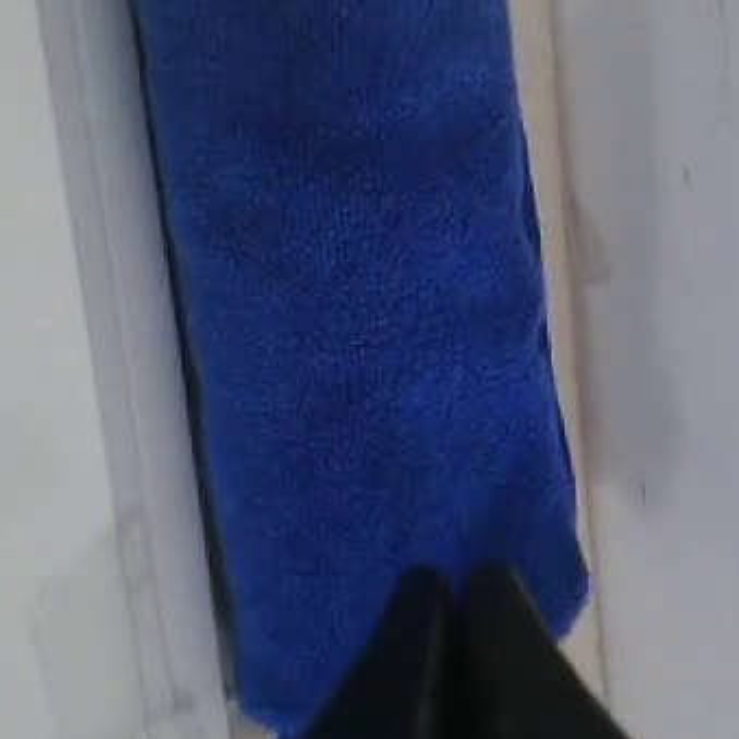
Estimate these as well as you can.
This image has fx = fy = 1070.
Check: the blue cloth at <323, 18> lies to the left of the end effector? Yes
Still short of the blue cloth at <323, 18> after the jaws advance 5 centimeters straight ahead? Yes
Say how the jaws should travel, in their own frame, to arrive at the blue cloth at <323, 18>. 2.1 centimeters to the left, 6.3 centimeters up, 7.5 centimeters forward
